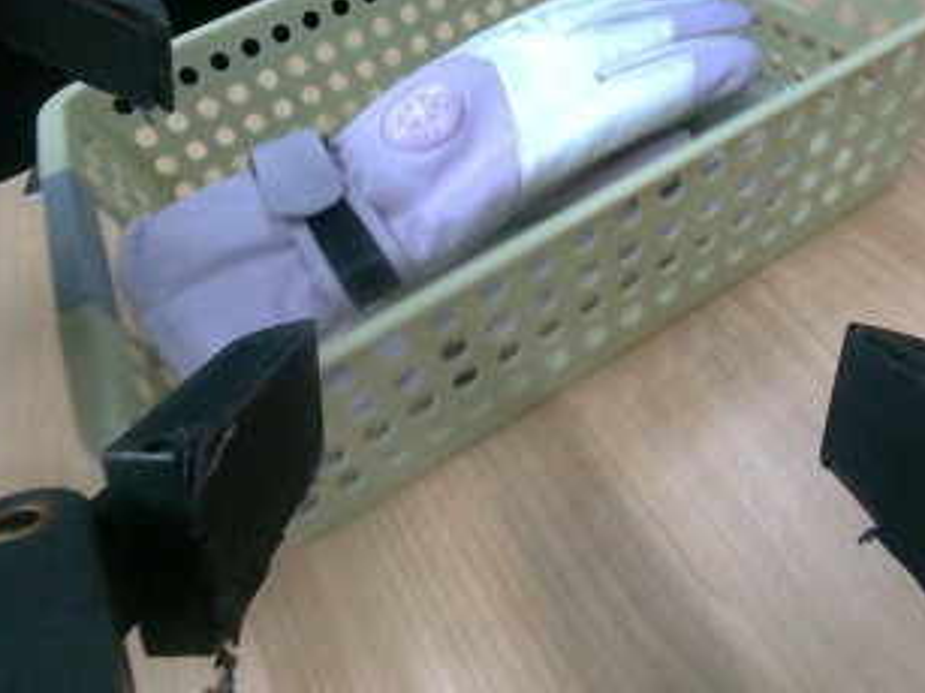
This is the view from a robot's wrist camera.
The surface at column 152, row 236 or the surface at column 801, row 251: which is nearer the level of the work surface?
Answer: the surface at column 801, row 251
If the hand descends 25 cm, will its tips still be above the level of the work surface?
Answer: no
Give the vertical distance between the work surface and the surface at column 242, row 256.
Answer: 6.8 cm
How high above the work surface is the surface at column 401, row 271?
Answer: 5.8 cm
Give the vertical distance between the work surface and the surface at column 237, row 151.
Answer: 2.8 cm
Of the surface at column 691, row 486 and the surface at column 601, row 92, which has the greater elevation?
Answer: the surface at column 601, row 92
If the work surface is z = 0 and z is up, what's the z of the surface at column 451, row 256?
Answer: 5.3 cm
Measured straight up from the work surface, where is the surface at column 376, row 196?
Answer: 6.5 cm
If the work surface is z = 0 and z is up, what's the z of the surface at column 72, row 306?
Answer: 8.4 cm
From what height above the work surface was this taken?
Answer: 19.7 cm
